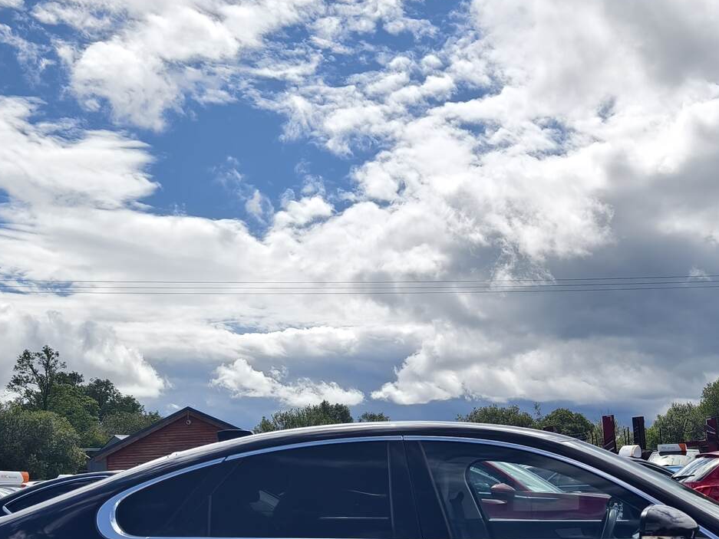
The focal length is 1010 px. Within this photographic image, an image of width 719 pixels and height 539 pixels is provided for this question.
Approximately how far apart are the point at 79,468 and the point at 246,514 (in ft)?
271

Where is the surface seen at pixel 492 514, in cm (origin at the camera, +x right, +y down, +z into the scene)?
(49, 91, 366)

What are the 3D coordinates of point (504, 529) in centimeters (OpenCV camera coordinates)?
(53, 95, 358)

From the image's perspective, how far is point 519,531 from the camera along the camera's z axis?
3578 millimetres

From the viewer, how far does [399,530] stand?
142 inches

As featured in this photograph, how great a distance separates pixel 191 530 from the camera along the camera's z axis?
12.4ft

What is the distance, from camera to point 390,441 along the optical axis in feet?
12.6

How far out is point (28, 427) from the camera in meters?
78.8

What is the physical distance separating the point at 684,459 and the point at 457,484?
23.3 meters

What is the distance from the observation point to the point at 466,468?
375 cm

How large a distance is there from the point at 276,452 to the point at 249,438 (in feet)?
0.56

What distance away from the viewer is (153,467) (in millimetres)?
4029

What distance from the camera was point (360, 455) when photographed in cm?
383

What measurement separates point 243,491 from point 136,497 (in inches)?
16.2

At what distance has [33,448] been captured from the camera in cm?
7785

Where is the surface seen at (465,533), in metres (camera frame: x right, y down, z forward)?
(0.38, 0.95, 3.56)

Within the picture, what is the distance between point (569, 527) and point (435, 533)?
501mm
